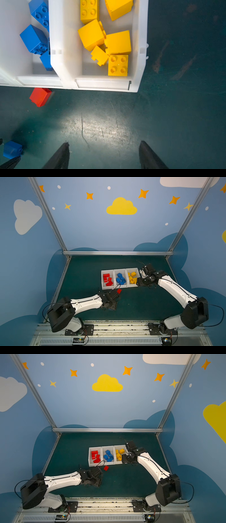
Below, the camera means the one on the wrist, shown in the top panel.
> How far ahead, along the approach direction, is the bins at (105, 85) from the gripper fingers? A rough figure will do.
4 in
